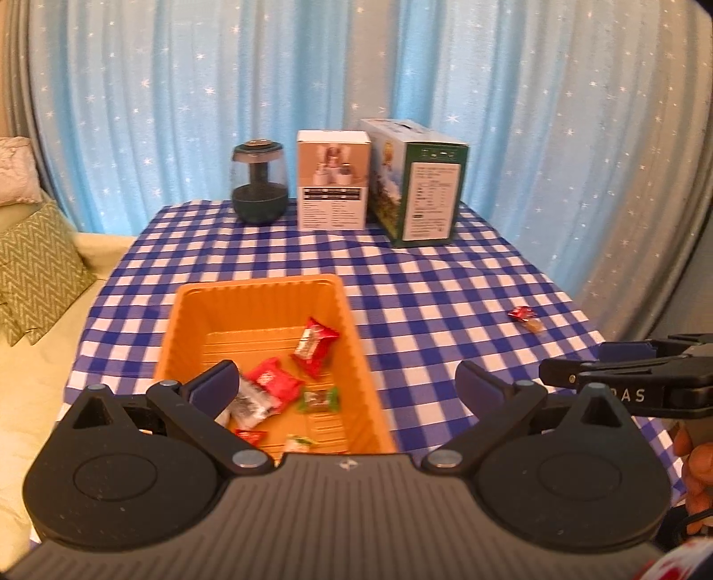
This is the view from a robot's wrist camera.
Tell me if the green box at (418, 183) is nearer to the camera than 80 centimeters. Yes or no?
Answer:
Yes.
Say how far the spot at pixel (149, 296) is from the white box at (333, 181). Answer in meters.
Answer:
0.388 meters.
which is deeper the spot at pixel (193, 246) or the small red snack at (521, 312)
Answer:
The spot at pixel (193, 246).
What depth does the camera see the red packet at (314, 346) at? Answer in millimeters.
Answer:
365 millimeters.
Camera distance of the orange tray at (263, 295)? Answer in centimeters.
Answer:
41.7 centimeters.
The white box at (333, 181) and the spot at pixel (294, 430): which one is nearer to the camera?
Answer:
The spot at pixel (294, 430).
